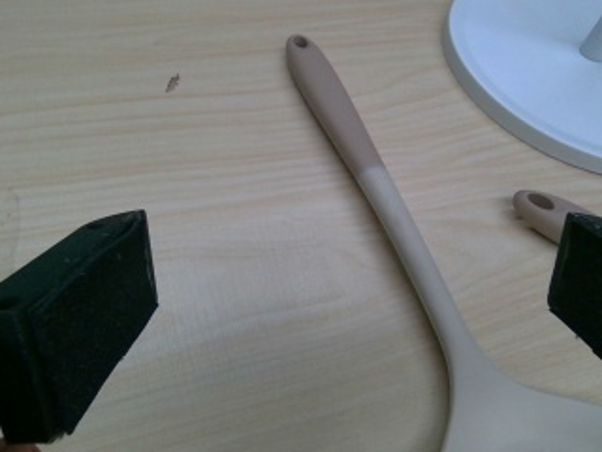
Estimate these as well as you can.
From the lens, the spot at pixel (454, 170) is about 229 millimetres away.
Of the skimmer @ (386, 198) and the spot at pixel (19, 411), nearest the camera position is the spot at pixel (19, 411).
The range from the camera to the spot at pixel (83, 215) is 200 millimetres.
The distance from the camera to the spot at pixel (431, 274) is 179 millimetres.
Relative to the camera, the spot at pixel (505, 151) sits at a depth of 239 millimetres.
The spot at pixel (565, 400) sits 161 millimetres from the camera.
